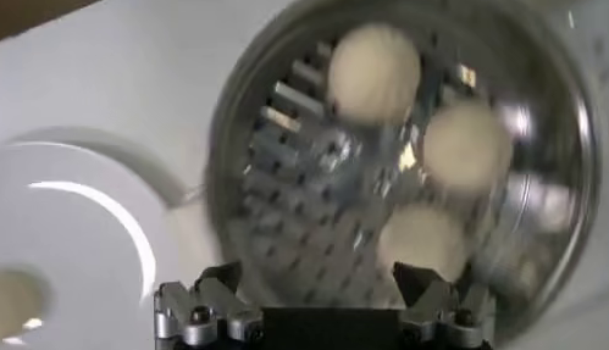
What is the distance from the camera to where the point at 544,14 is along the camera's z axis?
0.51 metres

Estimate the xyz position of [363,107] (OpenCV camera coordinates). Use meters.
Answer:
(0.048, -0.055, 0.328)

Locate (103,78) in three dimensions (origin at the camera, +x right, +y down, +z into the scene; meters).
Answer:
(-0.232, -0.111, 0.455)

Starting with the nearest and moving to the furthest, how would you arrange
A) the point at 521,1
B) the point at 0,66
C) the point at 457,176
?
the point at 521,1 → the point at 457,176 → the point at 0,66

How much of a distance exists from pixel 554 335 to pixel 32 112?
713mm

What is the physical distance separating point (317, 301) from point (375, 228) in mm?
82

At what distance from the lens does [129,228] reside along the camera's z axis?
468mm

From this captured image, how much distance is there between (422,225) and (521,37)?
0.17m

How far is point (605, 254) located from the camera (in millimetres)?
559

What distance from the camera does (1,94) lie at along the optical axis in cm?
44.3

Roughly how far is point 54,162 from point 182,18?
0.22 meters

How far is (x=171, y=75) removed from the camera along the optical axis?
1.522ft

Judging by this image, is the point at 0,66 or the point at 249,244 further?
the point at 0,66

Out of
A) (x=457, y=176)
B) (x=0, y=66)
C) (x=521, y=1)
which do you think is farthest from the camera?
(x=0, y=66)

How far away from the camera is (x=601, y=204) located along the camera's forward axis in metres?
0.55

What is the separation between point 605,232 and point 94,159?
0.67 meters

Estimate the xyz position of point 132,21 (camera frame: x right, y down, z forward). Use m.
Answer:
(-0.198, -0.176, 0.454)

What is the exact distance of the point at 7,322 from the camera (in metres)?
0.46

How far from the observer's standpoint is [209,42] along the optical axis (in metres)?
0.47

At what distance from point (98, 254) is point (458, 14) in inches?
18.04

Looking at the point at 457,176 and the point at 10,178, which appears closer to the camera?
the point at 457,176

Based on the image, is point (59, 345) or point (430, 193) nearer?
point (430, 193)

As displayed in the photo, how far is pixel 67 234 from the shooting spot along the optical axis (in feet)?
1.52
